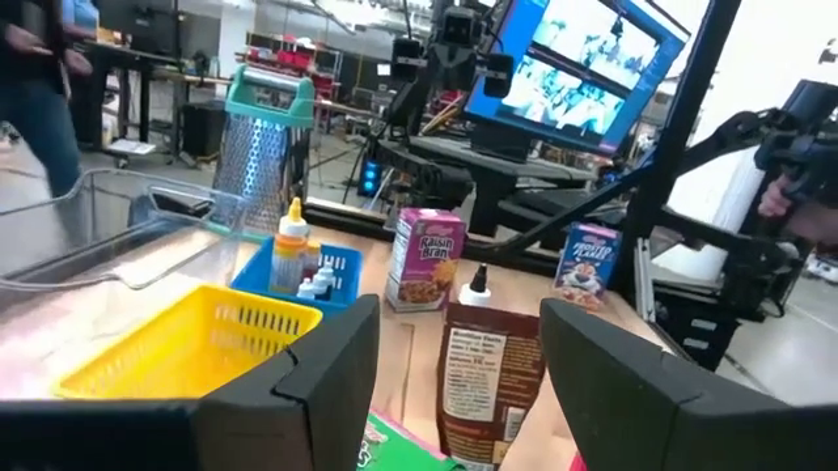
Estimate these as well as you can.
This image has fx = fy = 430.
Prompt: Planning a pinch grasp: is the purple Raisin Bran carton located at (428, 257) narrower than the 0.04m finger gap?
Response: No.

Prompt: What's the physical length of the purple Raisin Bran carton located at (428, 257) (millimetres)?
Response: ~136mm.

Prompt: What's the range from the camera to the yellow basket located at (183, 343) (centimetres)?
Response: ~34.4cm.

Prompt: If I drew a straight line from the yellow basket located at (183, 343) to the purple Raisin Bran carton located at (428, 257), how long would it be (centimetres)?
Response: ~28.3cm.

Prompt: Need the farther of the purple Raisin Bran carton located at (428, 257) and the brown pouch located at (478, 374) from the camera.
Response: The purple Raisin Bran carton.

